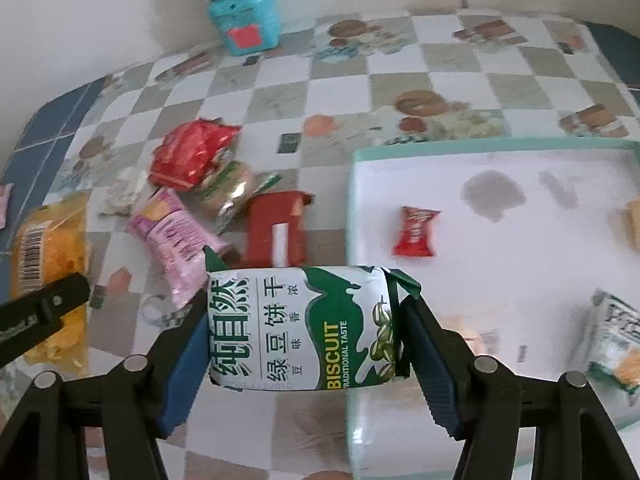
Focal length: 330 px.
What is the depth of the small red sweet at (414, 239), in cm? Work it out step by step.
True span ≈ 3.5 cm
Endpoints: (412, 258), (419, 208)
Span in pixels = √((419 − 412)² + (258 − 208)²) = 50 px
Distance from the camera = focal length × true span ÷ span in pixels = 330 × 3.5 ÷ 50 = 23.1 cm
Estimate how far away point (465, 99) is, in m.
0.289
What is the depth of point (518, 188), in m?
0.230
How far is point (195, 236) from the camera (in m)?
0.242
